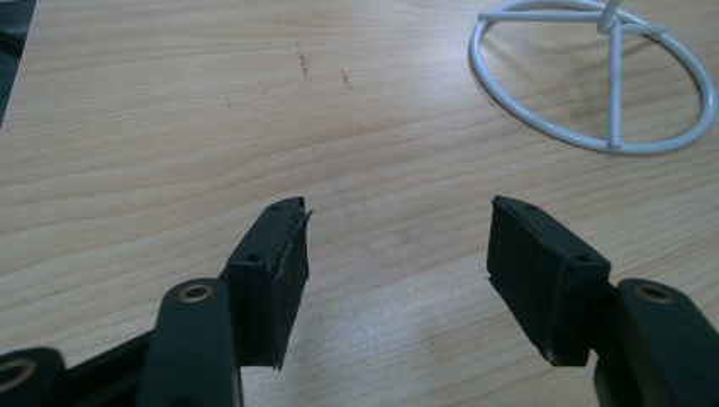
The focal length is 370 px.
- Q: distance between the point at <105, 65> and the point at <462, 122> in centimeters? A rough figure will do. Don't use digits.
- twenty centimetres
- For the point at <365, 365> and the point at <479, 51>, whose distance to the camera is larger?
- the point at <479, 51>
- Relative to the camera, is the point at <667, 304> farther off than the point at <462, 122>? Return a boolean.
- false
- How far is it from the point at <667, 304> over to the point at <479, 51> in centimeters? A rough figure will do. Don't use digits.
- nineteen centimetres
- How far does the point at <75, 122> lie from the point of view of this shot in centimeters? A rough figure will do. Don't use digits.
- eighteen centimetres
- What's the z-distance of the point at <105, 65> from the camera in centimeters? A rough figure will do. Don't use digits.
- twenty centimetres
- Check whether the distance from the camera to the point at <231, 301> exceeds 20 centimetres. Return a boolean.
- false
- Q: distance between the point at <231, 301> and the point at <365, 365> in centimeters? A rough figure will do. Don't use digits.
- seven centimetres
